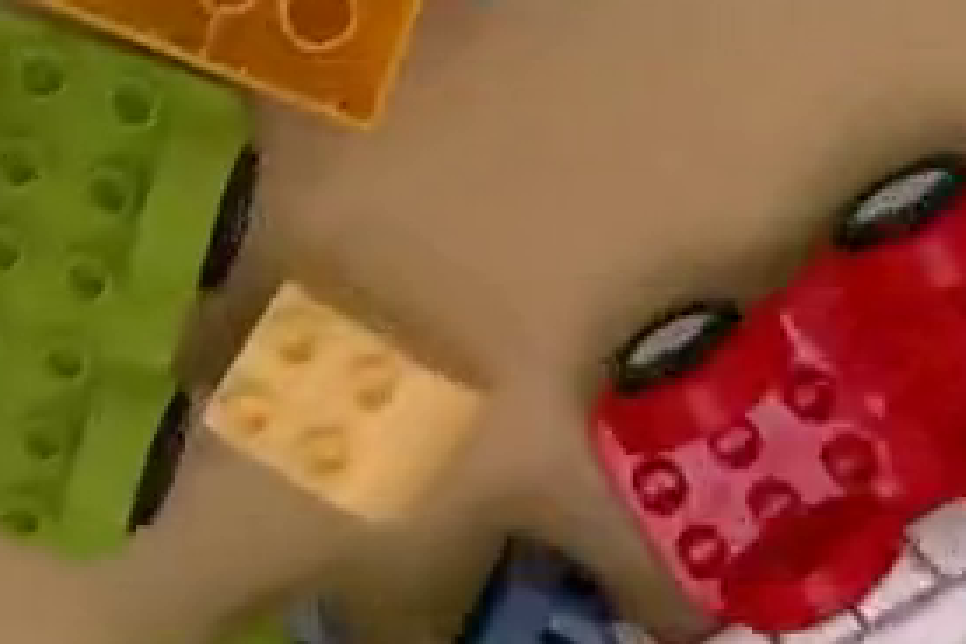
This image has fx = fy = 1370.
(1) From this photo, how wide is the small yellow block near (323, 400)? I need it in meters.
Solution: 0.043 m
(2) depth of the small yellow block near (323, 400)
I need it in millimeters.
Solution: 253 mm
